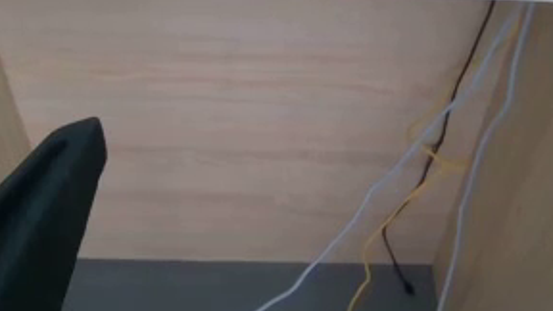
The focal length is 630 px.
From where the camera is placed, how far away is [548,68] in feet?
2.581

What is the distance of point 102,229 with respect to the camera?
4.071 ft

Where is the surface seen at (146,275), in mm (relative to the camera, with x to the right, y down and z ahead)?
(-254, 239, 1257)

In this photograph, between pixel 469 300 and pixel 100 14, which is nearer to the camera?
pixel 100 14

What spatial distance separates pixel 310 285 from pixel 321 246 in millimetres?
79

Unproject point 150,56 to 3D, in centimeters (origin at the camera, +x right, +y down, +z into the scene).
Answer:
(-18.5, -14.5, 94.4)

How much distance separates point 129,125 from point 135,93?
7.3 cm

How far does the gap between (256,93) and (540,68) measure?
414mm

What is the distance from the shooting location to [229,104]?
1004mm

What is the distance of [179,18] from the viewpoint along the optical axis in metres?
0.894

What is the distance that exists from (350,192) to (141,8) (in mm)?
495

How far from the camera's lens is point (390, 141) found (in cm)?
105.2

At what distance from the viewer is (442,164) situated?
1.079 metres

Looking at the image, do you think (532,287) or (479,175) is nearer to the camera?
(532,287)

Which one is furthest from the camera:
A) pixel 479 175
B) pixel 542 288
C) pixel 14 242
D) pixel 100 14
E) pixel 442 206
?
pixel 442 206

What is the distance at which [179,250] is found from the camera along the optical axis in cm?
127.9

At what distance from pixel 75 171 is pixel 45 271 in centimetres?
2.1

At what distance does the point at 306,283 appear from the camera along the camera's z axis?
1.250m

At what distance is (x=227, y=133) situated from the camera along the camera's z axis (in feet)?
3.441

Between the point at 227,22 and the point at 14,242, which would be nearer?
the point at 14,242

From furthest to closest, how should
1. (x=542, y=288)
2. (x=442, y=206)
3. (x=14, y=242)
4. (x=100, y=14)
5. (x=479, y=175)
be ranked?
(x=442, y=206) > (x=479, y=175) > (x=100, y=14) > (x=542, y=288) > (x=14, y=242)

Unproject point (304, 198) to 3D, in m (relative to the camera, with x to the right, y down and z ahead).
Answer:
(0.052, 0.081, 1.158)

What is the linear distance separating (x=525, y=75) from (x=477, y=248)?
12.27 inches
